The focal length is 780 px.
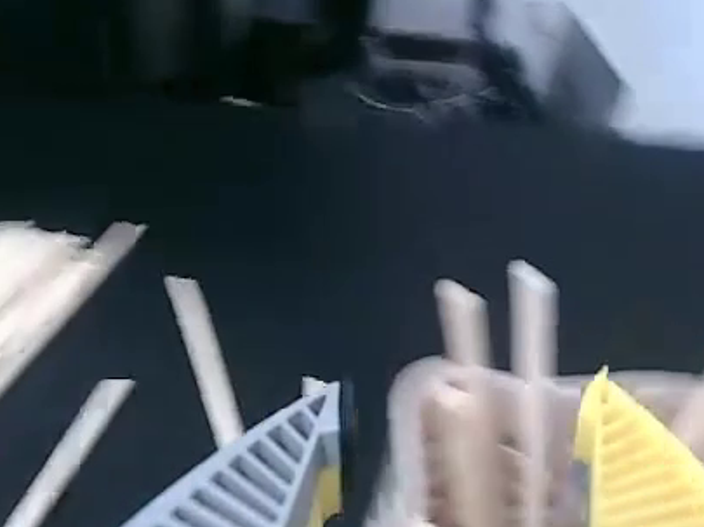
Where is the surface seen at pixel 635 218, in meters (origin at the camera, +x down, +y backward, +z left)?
(-0.032, -0.538, -0.198)

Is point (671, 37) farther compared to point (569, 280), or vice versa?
point (671, 37)

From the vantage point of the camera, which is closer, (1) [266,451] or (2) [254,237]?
(1) [266,451]

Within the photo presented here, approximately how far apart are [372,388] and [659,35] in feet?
2.70

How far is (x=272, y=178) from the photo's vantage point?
21.18 inches

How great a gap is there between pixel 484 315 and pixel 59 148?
30.0cm

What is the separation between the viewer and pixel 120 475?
36.1cm

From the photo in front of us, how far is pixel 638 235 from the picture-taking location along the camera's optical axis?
52.3cm

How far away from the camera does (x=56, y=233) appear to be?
47.4 centimetres

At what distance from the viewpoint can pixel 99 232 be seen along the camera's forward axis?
480 mm

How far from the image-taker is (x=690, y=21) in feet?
3.22

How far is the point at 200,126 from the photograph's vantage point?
1.862 ft

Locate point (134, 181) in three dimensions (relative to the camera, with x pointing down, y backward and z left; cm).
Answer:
(-5.3, -52.0, 13.9)

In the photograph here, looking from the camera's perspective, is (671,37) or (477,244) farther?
(671,37)

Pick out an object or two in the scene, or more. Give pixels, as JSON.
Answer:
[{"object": "standing chopsticks", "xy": [485, 374]}]

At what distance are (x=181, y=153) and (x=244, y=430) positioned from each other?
0.763ft

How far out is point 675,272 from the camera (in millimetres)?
499

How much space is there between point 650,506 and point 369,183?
1.501 ft
